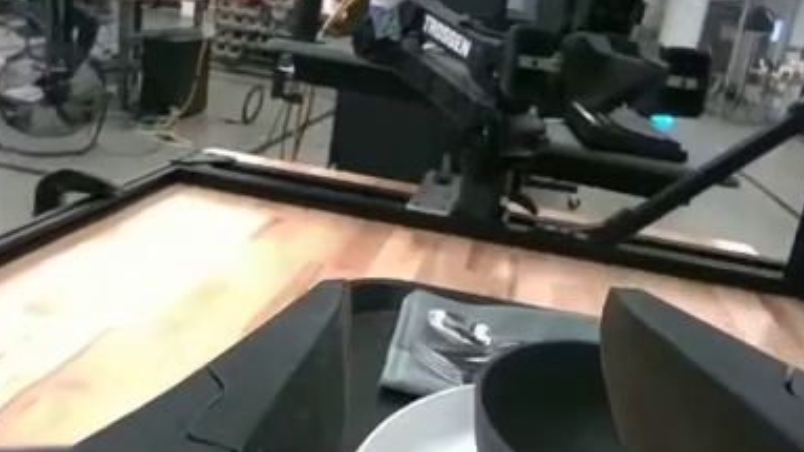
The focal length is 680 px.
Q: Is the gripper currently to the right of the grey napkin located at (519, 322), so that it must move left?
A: No.
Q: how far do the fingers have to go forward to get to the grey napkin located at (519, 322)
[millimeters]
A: ~345 millimeters.
